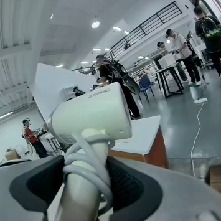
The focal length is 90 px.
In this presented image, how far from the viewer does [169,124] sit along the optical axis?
1.389 metres

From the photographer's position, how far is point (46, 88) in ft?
9.903

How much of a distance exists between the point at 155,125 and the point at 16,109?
5614mm

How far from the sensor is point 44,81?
10.027ft

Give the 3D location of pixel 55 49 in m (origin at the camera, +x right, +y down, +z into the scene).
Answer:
(-3.844, -4.666, 5.467)

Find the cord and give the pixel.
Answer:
[87,165]

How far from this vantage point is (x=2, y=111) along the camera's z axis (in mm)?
2530

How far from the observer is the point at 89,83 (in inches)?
205.56

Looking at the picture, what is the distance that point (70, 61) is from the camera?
306.53 inches

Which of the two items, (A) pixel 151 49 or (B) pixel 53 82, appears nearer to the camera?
(B) pixel 53 82

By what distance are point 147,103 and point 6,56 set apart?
3.632 metres

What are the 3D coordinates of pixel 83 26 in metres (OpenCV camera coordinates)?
(-1.405, -5.546, 4.715)

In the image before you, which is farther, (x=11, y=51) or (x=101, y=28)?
(x=101, y=28)

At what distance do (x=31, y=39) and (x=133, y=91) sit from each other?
7.372ft

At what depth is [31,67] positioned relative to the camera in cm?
169.9

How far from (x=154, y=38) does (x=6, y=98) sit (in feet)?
25.343

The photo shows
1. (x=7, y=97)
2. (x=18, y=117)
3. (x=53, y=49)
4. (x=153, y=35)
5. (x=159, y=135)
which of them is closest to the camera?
(x=159, y=135)

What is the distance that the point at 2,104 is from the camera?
7.848 feet
